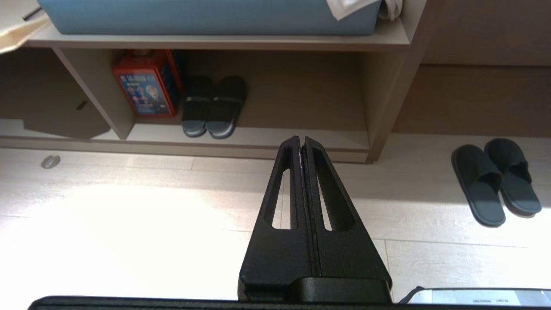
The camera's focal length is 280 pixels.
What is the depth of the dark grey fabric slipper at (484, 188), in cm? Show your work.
Real span ≈ 26.0 cm
Edge pixels: (466, 145), (500, 224)
Apparent span = √((500 - 466)² + (224 - 145)²) = 86 px
Depth = focal length × real span / apparent span = 280 × 26.0 / 86 = 84.7 cm
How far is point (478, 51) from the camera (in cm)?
110.9
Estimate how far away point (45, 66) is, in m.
1.135
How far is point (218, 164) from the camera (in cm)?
93.1
